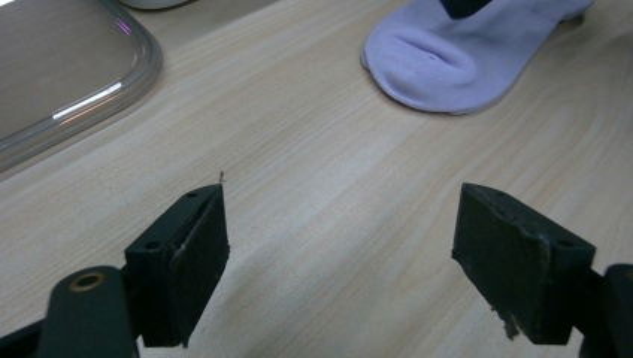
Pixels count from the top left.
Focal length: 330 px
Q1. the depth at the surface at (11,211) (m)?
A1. ~0.127 m

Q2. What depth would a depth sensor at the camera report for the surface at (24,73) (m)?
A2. ~0.161 m

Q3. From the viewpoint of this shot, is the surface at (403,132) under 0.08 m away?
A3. no

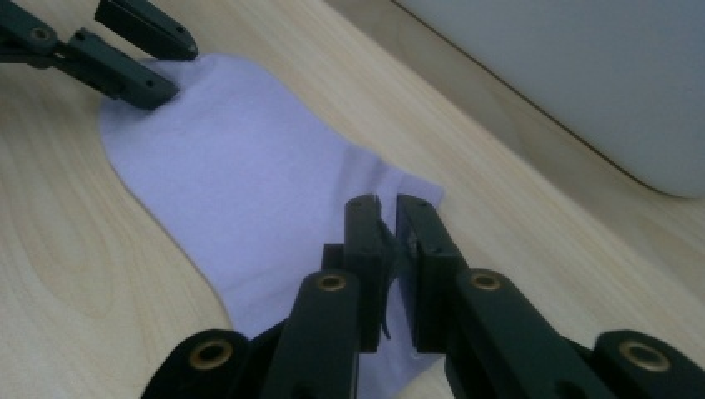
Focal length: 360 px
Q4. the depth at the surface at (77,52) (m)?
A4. ~0.139 m

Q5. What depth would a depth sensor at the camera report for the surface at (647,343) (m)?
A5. ~0.051 m

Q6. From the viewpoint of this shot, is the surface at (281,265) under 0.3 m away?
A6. yes

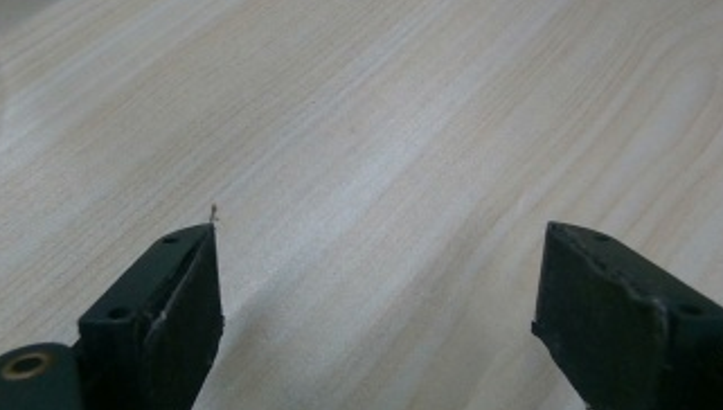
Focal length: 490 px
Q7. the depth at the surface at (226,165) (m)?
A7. ~0.136 m

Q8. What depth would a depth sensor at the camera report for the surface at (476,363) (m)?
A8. ~0.117 m

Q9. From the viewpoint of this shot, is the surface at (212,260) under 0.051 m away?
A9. no

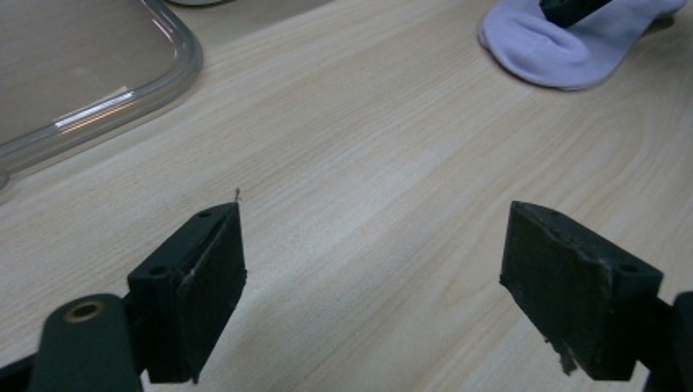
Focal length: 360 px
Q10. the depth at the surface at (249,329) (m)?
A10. ~0.120 m

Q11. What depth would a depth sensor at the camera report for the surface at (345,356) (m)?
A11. ~0.120 m

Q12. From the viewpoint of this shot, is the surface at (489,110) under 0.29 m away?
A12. yes

